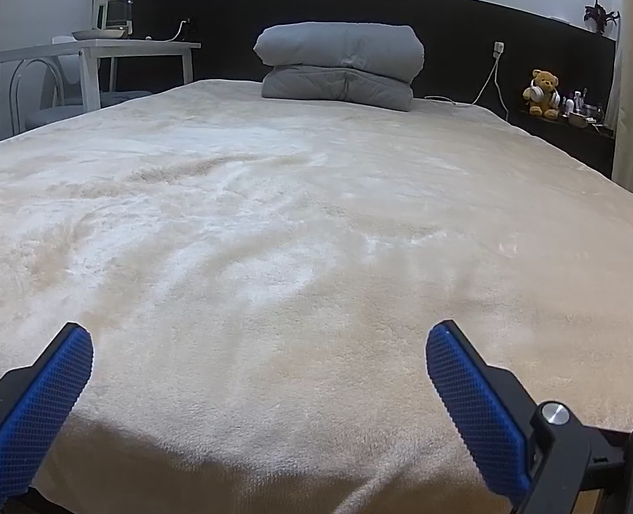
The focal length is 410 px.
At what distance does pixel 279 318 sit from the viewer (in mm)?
300

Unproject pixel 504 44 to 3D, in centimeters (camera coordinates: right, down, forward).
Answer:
(104.1, -106.8, 180.6)

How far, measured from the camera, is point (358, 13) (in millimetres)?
1816

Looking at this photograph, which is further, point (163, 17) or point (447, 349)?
point (163, 17)

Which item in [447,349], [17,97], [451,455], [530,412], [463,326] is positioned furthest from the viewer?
[17,97]

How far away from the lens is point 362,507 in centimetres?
22.7

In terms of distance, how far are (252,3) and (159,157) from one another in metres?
1.703

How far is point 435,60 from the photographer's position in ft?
6.178

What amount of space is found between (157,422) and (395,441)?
0.147 metres

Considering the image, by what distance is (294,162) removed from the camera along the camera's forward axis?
0.628m

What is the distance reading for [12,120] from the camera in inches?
51.51

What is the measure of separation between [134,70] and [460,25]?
1.816m

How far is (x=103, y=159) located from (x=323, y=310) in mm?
467

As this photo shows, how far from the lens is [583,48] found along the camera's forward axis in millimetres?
1755

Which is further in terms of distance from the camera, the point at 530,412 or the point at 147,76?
the point at 147,76

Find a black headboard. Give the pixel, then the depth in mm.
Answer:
[463,17], 1775 mm

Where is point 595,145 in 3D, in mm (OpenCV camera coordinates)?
(1478, -517, 1733)

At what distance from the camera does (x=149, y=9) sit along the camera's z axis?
185.2 centimetres
